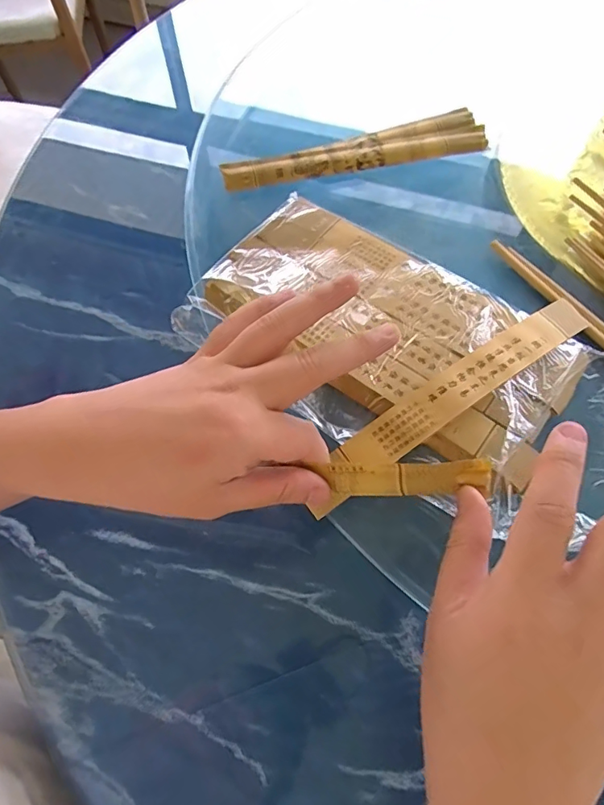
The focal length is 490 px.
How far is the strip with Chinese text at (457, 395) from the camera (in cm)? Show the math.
Edge pixels: (310, 512), (585, 320)
Real size ≈ 23.0 cm
Size in pixels = √((585 − 310)² + (512 − 320)²) = 335 px
Depth = focal length × real size ÷ size in pixels = 490 × 23.0 ÷ 335 = 33.6 cm
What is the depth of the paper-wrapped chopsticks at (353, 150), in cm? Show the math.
Edge pixels: (220, 172), (485, 127)
Real size ≈ 25.7 cm
Size in pixels = √((485 − 220)² + (172 − 127)²) = 269 px
Depth = focal length × real size ÷ size in pixels = 490 × 25.7 ÷ 269 = 46.8 cm
